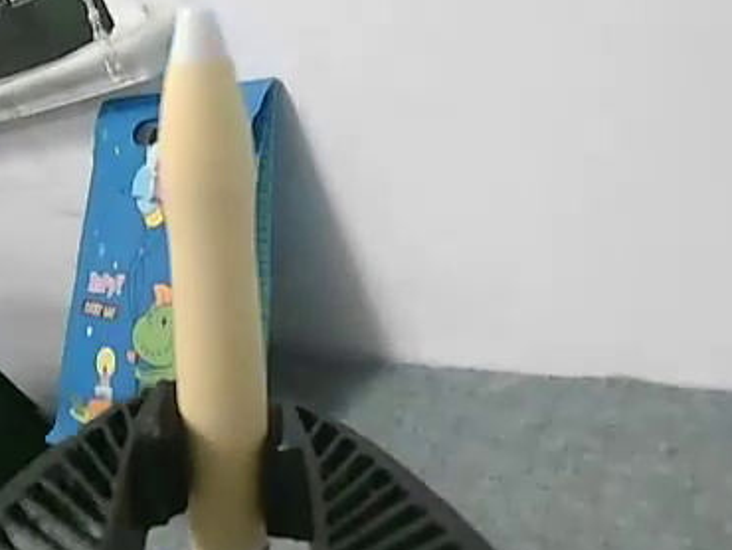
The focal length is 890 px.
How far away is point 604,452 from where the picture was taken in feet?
1.61

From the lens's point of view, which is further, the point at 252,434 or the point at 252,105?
the point at 252,105

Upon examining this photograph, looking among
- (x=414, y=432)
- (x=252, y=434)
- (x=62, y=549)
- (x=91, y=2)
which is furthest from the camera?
(x=91, y=2)

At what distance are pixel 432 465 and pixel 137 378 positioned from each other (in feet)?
0.74

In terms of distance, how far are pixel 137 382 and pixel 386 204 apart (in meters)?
0.22

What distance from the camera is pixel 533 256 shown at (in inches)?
21.01

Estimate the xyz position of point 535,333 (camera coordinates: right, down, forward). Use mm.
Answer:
(104, 36, 564)

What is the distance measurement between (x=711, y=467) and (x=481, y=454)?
123 millimetres

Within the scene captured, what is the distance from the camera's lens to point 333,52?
0.54 metres

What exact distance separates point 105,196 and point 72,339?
0.12 m

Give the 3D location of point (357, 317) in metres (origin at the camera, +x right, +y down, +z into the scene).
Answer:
(-0.007, 0.031, 0.654)

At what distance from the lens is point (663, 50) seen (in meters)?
0.43

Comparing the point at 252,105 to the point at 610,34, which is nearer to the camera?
the point at 610,34

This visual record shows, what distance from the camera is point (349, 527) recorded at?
0.10m

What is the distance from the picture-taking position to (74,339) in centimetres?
68.3

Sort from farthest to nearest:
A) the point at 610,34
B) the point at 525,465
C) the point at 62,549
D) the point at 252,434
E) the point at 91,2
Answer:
1. the point at 91,2
2. the point at 525,465
3. the point at 610,34
4. the point at 252,434
5. the point at 62,549

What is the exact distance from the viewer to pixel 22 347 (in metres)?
0.99

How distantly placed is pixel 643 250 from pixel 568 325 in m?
0.07

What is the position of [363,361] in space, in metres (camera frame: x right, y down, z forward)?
(-0.002, 0.064, 0.669)

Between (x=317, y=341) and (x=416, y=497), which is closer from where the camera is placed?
(x=416, y=497)

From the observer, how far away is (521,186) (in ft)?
1.68

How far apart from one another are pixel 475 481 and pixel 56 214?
1.584 ft

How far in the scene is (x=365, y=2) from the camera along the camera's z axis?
1.653ft
